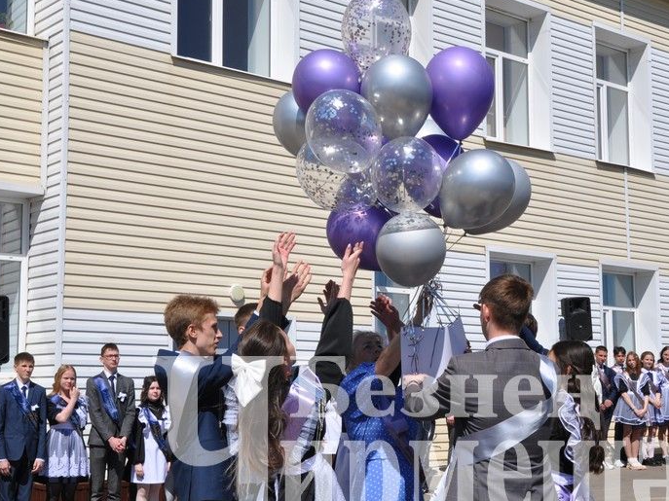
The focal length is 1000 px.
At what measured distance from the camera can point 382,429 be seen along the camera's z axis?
494 cm

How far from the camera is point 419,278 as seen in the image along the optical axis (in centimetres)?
572

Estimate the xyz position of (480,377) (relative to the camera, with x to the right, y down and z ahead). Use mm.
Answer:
(654, 571, 4484)

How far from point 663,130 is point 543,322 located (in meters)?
5.12

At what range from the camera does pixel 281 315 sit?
483 cm

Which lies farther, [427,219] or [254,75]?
[254,75]

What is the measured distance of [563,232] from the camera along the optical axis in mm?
17618

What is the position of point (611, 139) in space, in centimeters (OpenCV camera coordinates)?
(536, -215, 1949)

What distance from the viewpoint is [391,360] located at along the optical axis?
483 cm

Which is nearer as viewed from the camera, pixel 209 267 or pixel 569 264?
pixel 209 267

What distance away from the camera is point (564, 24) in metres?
17.9

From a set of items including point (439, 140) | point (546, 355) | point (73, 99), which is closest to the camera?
point (546, 355)

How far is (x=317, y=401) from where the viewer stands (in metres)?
4.76

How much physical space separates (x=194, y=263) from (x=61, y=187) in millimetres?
1946

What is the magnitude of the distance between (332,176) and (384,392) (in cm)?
177

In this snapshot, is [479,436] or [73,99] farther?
[73,99]

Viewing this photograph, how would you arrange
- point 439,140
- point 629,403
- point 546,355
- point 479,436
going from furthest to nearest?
point 629,403 > point 439,140 > point 546,355 > point 479,436

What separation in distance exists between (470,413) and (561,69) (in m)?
14.3

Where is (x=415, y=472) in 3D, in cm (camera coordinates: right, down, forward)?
(40, 111, 499)

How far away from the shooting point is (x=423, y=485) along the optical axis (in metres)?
5.19

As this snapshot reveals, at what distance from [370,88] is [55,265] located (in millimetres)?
6160

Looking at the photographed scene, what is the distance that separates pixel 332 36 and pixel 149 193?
3786 millimetres

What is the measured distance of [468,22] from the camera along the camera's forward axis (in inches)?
638
